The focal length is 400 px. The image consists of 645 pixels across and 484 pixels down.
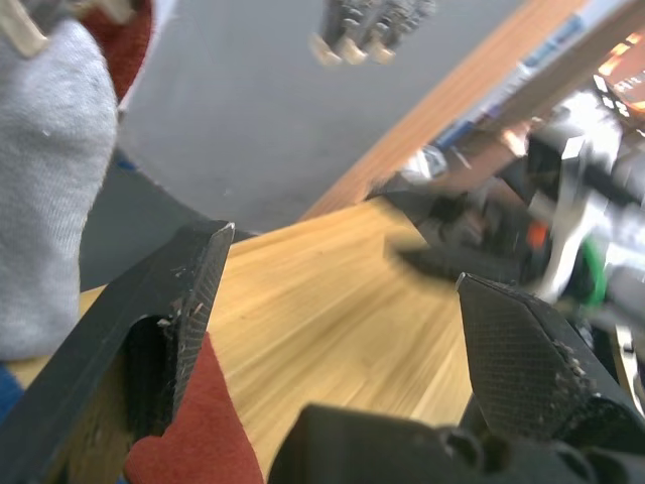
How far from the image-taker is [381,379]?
0.348 metres

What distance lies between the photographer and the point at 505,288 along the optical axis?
90mm

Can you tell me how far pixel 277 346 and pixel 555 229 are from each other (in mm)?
217

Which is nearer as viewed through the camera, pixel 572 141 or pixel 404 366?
pixel 572 141

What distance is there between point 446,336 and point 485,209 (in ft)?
0.722

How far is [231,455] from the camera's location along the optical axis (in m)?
0.252

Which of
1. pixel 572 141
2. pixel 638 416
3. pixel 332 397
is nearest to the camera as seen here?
pixel 638 416

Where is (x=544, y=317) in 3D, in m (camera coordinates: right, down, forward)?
(0.044, 0.015, 0.077)

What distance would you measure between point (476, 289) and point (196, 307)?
0.223ft

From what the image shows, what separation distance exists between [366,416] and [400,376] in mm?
325

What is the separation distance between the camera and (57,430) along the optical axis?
50mm

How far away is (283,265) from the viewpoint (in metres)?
0.388

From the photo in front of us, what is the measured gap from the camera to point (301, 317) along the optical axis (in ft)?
1.164

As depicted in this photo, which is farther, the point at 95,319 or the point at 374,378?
the point at 374,378

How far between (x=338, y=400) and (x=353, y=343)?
0.195 feet

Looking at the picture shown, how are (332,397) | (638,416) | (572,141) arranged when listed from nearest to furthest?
1. (638,416)
2. (572,141)
3. (332,397)

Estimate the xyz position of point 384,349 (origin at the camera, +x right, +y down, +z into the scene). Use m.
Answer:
(0.059, 0.101, 0.372)

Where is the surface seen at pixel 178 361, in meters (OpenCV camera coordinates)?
(-0.024, 0.020, 0.065)

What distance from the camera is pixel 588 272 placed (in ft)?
0.751

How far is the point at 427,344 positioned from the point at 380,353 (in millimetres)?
64

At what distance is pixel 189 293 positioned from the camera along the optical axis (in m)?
0.066

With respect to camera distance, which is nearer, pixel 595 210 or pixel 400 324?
pixel 595 210

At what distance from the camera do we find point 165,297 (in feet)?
0.212
